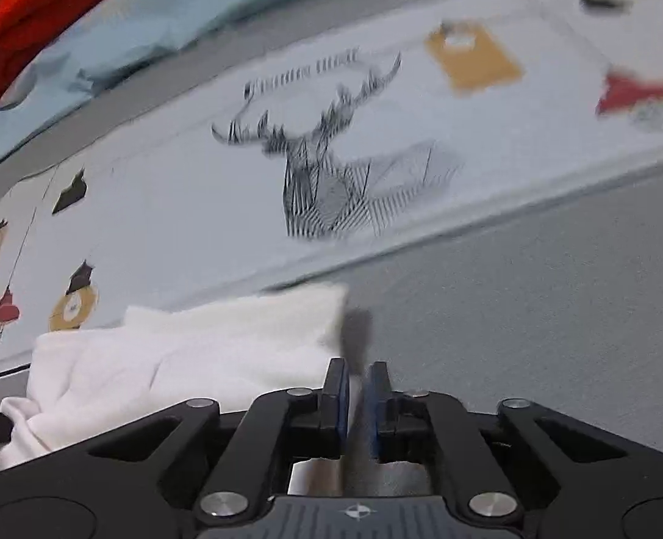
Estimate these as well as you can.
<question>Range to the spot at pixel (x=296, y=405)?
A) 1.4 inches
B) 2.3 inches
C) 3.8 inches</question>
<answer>C</answer>
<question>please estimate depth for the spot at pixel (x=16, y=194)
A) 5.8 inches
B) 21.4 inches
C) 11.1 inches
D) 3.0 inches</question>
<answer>B</answer>
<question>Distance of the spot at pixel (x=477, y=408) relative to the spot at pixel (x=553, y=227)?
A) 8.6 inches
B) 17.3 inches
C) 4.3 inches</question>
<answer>C</answer>
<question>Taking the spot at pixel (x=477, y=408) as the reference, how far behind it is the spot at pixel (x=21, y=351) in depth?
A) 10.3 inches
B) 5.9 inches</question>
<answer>B</answer>
